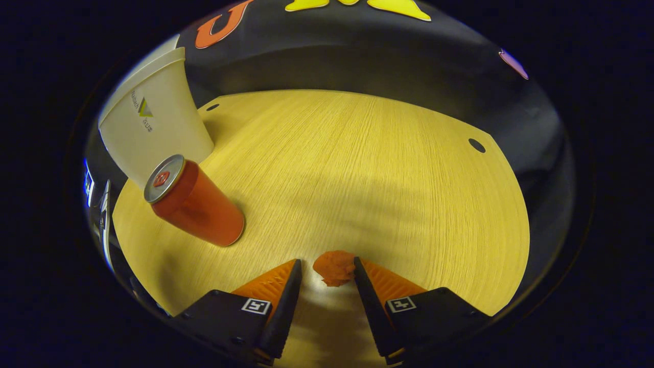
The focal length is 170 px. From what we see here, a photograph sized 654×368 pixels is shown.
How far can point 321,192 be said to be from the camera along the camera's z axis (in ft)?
0.595

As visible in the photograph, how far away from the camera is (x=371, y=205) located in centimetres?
17.0

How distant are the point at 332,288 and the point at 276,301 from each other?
6.9cm

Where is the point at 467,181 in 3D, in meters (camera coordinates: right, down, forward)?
(0.213, -0.013, 0.180)

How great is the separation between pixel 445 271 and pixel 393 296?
0.102m

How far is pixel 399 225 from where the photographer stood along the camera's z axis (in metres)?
0.155

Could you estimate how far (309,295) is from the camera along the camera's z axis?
120 mm

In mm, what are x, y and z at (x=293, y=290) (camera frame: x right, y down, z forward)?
(-25, 83, 94)

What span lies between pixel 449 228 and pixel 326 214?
0.479 feet

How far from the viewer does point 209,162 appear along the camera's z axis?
0.222 metres

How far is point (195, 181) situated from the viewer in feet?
0.276

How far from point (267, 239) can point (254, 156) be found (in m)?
0.143

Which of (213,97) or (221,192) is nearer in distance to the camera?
(221,192)

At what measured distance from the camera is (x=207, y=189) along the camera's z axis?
0.098 m

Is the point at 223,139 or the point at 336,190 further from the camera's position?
the point at 223,139

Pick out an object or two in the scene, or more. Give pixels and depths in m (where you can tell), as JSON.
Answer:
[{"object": "crumpled paper", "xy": [334, 267], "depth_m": 0.125}, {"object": "pop can", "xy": [197, 204], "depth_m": 0.088}, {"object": "white bin", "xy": [154, 122]}]

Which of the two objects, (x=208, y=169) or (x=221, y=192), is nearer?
(x=221, y=192)

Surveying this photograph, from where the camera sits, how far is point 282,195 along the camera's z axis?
0.182m
